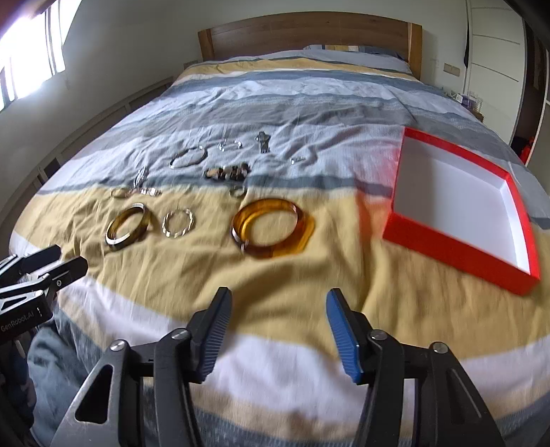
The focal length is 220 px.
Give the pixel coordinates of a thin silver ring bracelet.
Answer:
[177, 223]

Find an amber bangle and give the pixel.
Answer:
[270, 227]

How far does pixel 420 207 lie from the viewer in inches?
8.29

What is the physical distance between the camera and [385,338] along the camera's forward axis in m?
0.07

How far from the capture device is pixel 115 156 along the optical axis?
43.7 centimetres

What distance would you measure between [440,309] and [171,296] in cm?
23.3

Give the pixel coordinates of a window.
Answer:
[23,58]

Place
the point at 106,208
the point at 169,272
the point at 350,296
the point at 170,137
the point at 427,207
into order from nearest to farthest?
the point at 350,296
the point at 169,272
the point at 427,207
the point at 106,208
the point at 170,137

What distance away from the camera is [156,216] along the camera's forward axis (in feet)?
0.82

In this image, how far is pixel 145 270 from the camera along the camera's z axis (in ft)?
0.61

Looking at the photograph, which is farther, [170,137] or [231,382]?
[170,137]

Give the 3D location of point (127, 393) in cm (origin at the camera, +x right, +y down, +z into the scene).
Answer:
(-4.9, 5.4, 4.2)

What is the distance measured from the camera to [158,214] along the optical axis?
0.25 meters

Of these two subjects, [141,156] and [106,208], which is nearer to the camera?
[106,208]

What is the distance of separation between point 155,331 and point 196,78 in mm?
1525

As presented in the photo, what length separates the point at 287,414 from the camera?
3.94 inches

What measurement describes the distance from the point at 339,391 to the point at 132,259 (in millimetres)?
230

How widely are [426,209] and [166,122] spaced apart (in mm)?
667

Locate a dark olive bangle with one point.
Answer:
(129,225)

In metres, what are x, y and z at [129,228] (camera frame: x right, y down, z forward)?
(-0.189, 0.003, 0.239)

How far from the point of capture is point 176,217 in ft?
0.81
